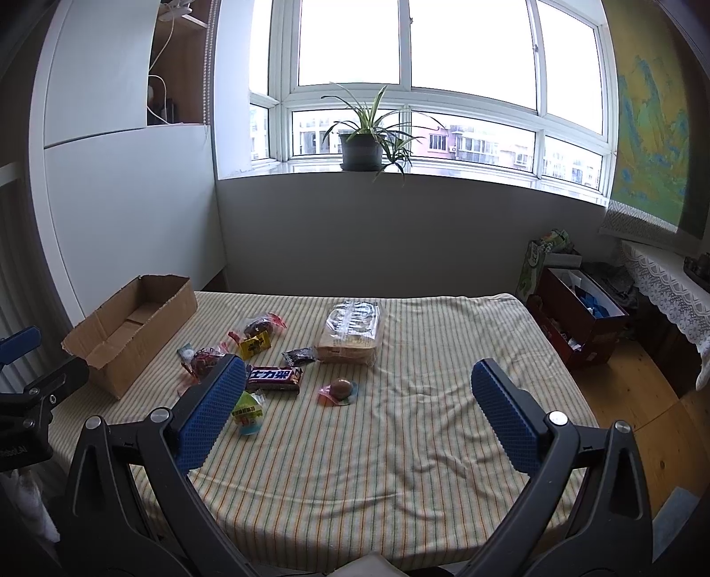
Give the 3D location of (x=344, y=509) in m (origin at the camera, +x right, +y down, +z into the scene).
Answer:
(-0.010, 0.204, 0.181)

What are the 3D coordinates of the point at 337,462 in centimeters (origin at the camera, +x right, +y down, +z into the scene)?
(-1.9, 18.0, 22.8)

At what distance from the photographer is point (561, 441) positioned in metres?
0.049

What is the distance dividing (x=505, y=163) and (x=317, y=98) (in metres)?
1.175

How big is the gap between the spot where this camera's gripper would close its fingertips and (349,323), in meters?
0.241

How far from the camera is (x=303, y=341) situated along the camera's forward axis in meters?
0.399

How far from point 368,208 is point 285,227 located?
278 millimetres

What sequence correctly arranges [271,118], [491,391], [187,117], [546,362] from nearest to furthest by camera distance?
[491,391] < [546,362] < [187,117] < [271,118]

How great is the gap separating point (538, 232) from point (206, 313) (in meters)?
1.030

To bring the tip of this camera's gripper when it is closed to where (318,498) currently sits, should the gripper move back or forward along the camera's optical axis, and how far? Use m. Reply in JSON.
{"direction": "forward", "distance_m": 0.061}

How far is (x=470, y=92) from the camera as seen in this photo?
4.016 ft

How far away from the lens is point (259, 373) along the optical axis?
0.315m

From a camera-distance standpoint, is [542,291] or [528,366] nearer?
[528,366]

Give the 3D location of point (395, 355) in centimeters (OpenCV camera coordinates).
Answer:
(5.5, 10.4, 37.1)

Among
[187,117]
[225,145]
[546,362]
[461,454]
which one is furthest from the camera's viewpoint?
[225,145]

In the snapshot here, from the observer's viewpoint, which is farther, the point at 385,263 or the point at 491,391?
the point at 385,263

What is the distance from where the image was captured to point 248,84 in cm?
87.3

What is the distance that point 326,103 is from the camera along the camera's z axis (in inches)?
50.74

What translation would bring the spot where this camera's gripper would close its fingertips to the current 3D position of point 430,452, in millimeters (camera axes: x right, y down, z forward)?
(74, 139, 103)

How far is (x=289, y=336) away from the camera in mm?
407

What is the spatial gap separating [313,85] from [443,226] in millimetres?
1134

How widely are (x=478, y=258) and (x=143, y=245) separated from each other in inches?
39.68

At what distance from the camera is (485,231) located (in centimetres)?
83.6

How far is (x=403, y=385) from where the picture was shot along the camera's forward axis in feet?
1.059

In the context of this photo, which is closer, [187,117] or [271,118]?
[187,117]

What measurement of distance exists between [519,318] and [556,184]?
152.0 cm

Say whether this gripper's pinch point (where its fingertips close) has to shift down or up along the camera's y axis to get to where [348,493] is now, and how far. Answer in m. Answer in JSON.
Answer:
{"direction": "down", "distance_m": 0.159}
